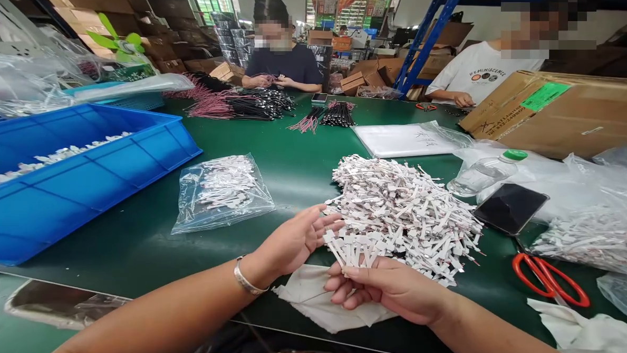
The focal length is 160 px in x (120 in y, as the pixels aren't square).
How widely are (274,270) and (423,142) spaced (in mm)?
646

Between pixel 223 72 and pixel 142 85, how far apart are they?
2.198 m

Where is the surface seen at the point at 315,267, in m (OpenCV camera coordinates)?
(0.002, 0.193, 0.259)

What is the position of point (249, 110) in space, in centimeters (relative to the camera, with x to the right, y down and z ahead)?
(-26.7, -36.4, 68.9)

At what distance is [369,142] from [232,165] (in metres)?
0.440

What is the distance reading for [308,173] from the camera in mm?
728

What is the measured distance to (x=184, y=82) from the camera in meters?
0.644

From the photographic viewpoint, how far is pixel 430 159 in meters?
0.531

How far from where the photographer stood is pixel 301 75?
3.410ft

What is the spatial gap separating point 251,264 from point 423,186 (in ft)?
1.127

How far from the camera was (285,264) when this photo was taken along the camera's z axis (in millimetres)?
198

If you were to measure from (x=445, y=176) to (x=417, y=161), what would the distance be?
9.1 cm

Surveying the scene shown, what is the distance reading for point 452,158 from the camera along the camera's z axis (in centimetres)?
53.7

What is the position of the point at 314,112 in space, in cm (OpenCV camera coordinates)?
(0.3, -38.4, 74.8)

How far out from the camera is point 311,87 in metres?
1.012

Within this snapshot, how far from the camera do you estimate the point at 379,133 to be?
60.3 centimetres

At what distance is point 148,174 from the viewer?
381 mm

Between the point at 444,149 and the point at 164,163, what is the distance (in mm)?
792
